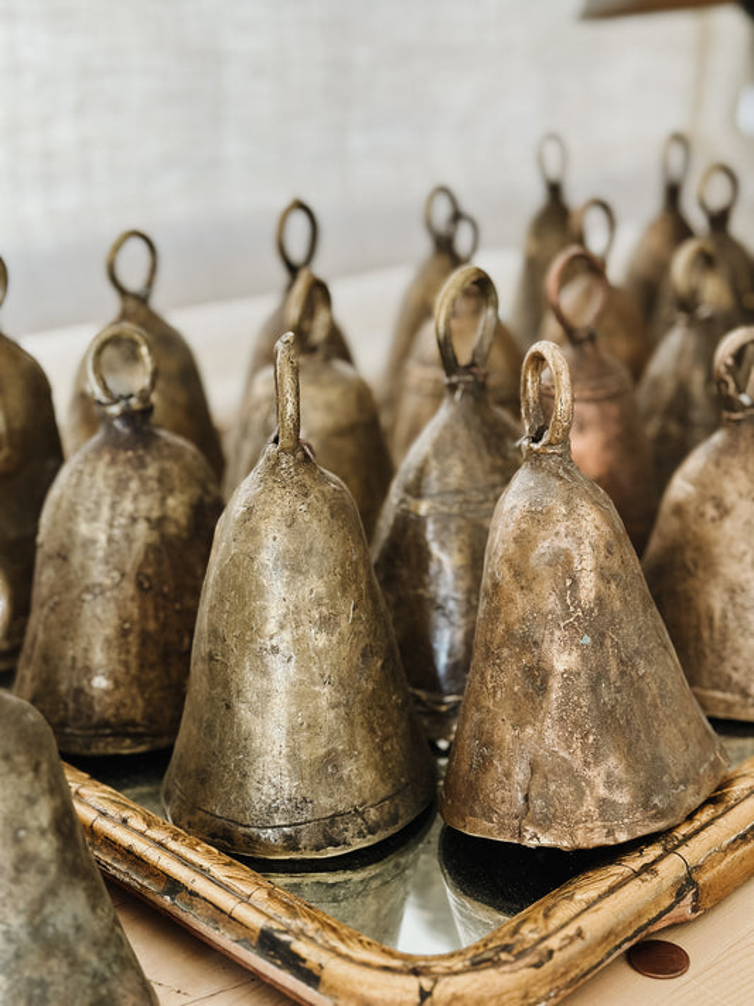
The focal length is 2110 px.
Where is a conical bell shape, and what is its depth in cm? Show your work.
Pixel: (294, 672)
Edges: (286, 337), (299, 855)
Size in the image = √((299 − 286)² + (855 − 337)²) = 518 px
Actual size ≈ 16.9 cm
Depth = focal length × actual size / size in the image = 2110 × 16.9 / 518 = 68.8 cm
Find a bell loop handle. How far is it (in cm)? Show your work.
Pixel: (483, 327)
Edges: (463, 381), (470, 266)
Size in the image = √((470 − 463)² + (381 − 266)²) = 115 px
Actual size ≈ 4.1 cm
Depth = focal length × actual size / size in the image = 2110 × 4.1 / 115 = 75.2 cm
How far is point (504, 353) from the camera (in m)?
0.96
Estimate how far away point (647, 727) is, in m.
0.68
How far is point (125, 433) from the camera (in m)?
0.76
